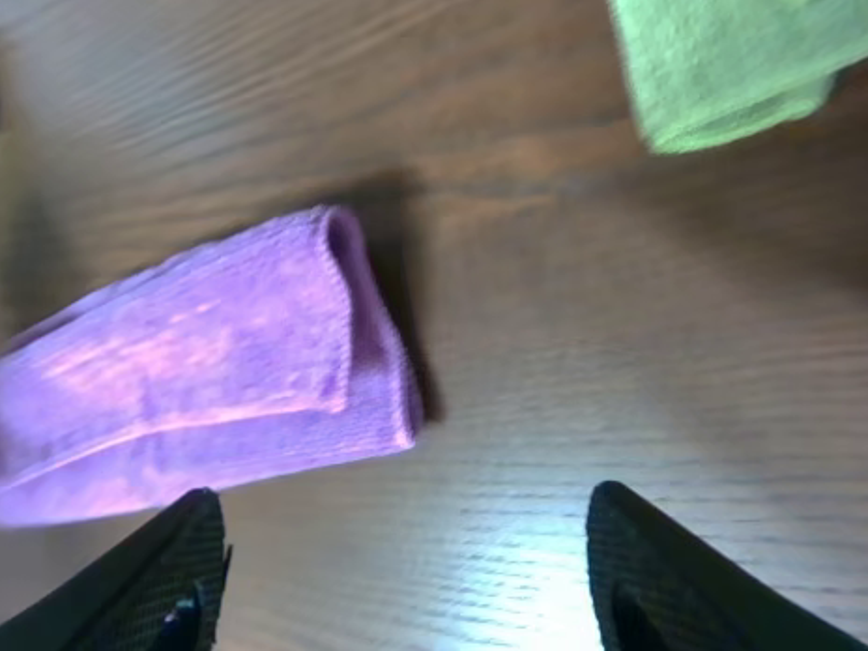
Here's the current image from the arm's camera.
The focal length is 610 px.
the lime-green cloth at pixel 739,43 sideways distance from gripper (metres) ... 0.08 right
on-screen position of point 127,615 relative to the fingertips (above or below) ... below
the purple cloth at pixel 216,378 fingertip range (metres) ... 0.17
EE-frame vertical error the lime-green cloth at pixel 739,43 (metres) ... 0.07 up
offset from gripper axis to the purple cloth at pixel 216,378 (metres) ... 0.08 left / 0.06 down
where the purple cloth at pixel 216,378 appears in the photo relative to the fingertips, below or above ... above
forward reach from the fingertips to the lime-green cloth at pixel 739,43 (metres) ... 0.09
